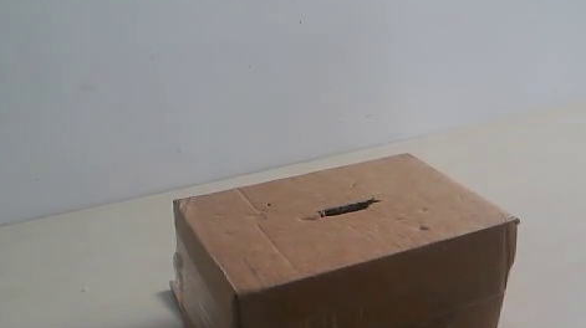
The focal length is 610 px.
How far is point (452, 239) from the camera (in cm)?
37.1
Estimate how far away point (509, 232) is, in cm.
39.1
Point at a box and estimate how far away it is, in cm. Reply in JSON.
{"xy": [368, 268], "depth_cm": 35.1}
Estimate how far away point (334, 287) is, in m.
0.344
